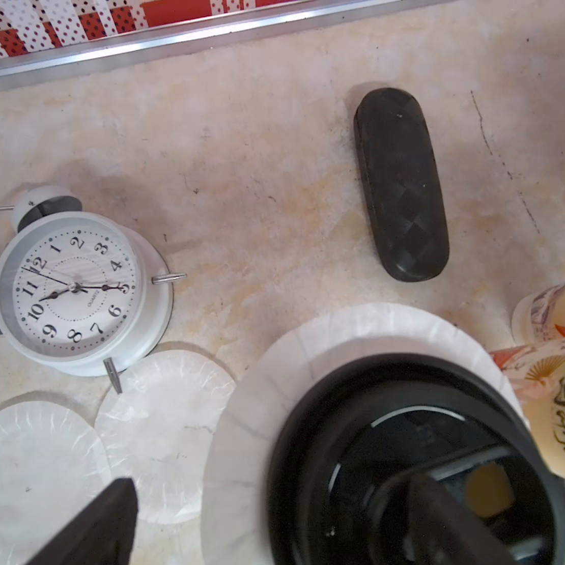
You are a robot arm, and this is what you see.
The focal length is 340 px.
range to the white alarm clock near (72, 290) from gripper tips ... 21cm
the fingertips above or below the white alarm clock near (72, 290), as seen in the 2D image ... below
